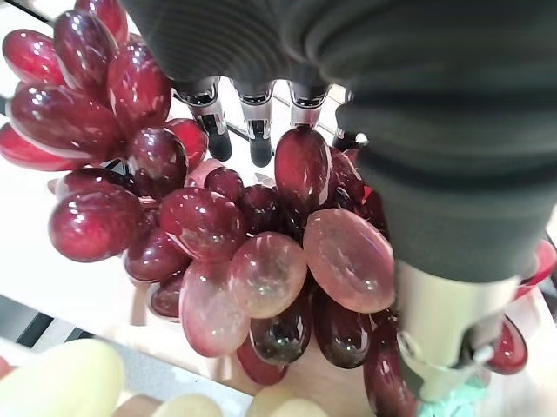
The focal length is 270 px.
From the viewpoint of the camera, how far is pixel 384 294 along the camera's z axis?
0.287 ft

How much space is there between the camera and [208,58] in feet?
0.234

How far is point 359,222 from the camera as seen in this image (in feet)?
0.313

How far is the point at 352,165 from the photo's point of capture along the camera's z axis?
0.138 metres

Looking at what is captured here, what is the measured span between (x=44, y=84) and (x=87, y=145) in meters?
0.022

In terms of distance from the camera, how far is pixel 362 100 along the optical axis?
0.055 m

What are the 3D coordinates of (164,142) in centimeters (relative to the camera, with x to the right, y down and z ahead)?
(-4.4, -3.0, 9.9)

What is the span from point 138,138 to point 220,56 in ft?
0.153

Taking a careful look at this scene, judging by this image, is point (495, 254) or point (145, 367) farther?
point (145, 367)

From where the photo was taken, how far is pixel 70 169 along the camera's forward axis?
10.6cm

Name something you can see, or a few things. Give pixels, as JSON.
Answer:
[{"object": "red grapes", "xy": [261, 251]}]

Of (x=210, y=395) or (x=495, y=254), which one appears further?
(x=210, y=395)

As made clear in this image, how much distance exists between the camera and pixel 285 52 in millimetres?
67

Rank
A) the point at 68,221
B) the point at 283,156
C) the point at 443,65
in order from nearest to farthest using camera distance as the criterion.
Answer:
the point at 443,65 < the point at 68,221 < the point at 283,156

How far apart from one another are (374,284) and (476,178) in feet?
0.157

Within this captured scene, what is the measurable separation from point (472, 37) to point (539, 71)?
1.1cm

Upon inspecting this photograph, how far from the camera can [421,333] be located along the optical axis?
0.068 m

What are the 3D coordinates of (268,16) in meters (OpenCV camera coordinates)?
(-0.004, -0.042, 0.055)
